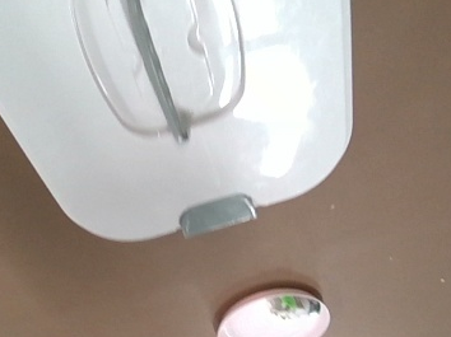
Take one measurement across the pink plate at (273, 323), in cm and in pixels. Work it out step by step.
True span ≈ 17.8 cm
Edges: (221, 324), (329, 324)
Span in pixels = 329 - 221 = 108 px
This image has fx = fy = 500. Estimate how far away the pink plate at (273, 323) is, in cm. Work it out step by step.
Depth = focal length · true span / span in pixels = 500 · 17.8 / 108 = 82.4 cm
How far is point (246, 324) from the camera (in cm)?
77.3
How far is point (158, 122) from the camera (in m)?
0.337
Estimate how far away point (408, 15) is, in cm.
46.9
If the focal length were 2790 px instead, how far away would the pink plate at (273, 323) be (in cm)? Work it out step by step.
Depth = focal length · true span / span in pixels = 2790 · 17.8 / 108 = 459.8 cm
